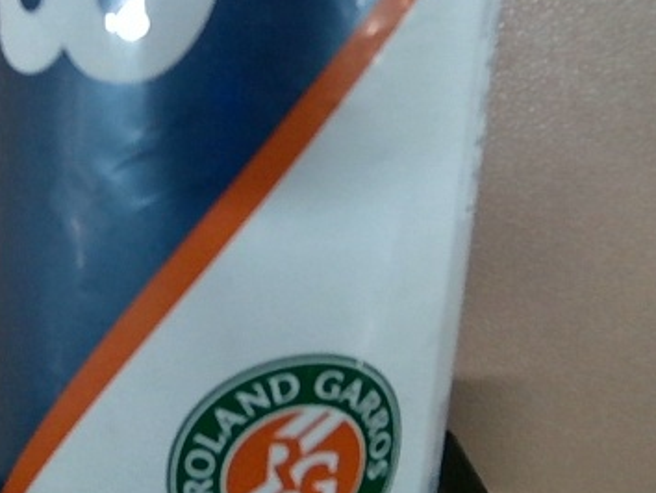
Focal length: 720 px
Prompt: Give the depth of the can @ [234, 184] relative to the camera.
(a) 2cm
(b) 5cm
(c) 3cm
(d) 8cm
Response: d

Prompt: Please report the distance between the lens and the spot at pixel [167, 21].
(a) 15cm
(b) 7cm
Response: b

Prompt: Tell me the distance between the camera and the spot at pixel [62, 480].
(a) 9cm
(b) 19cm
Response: a

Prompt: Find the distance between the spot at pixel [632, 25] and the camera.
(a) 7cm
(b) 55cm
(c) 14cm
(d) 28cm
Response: c

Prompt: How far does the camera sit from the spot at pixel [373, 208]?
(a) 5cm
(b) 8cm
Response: b

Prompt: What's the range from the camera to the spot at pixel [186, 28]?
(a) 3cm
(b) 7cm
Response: b

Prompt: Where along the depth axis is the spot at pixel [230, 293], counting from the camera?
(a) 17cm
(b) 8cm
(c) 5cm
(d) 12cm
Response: b

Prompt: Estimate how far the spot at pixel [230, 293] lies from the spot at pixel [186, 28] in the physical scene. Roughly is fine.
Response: 3cm.

